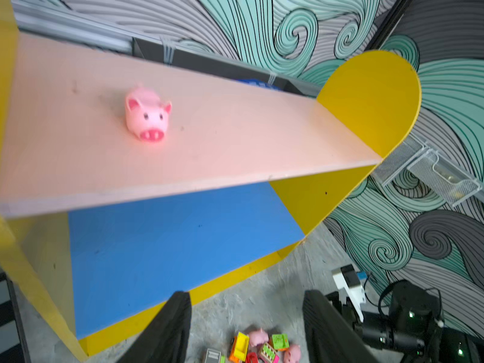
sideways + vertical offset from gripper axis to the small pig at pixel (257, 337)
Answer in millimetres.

Right: 25 millimetres, then down: 401 millimetres.

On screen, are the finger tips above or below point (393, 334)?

Above.

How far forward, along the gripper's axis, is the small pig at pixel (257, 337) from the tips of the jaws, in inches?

8 inches.

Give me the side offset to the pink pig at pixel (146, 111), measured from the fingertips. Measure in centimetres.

Left: 7 centimetres.

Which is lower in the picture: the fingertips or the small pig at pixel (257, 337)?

The small pig at pixel (257, 337).

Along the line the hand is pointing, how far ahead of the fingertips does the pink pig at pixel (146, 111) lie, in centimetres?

10 centimetres.

